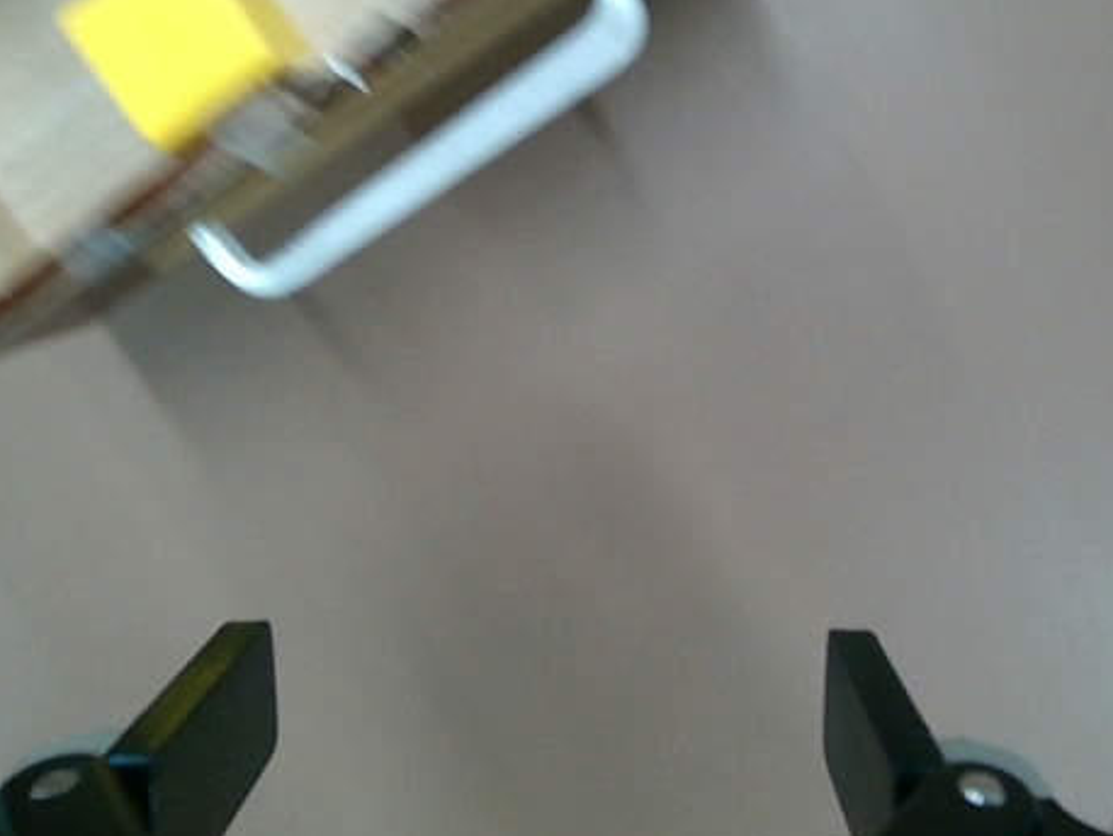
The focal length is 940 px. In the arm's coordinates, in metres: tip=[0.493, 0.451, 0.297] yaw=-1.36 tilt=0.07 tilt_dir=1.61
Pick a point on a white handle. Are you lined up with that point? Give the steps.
White handle: pixel (606, 40)
Going straight down, the gripper lands at: (632, 369)
Gap right in the image ≈ -0.002 m
Gap up in the image ≈ 0.130 m
Image right, in the arm's axes = (cos(yaw), sin(yaw)) = (cos(-1.36), sin(-1.36)) = (0.209, -0.978)
Image up, in the arm's axes = (-sin(yaw), cos(yaw)) = (0.978, 0.209)
Move = gap right · image right + gap up · image up = -0.002 · (0.209, -0.978) + 0.130 · (0.978, 0.209) = (0.127, 0.029) m
Goal = tip + move = (0.493, 0.451) + (0.127, 0.029) = (0.620, 0.480) m
Distance to move = √(0.127² + 0.029²) = 0.130 m
Lined up (within 0.02 m)? 0.130 ≥ 0.02, so no
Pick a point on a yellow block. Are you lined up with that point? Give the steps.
Yellow block: pixel (181, 27)
Going straight down, the gripper lands at: (632, 369)
Gap right in the image ≈ -0.131 m
Gap up in the image ≈ 0.133 m
Image right, in the arm's axes = (cos(yaw), sin(yaw)) = (cos(-1.36), sin(-1.36)) = (0.209, -0.978)
Image up, in the arm's axes = (-sin(yaw), cos(yaw)) = (0.978, 0.209)
Move = gap right · image right + gap up · image up = -0.131 · (0.209, -0.978) + 0.133 · (0.978, 0.209) = (0.103, 0.156) m
Goal = tip + move = (0.493, 0.451) + (0.103, 0.156) = (0.596, 0.607) m
Distance to move = √(0.103² + 0.156²) = 0.187 m
Lined up (within 0.02 m)? 0.187 ≥ 0.02, so no
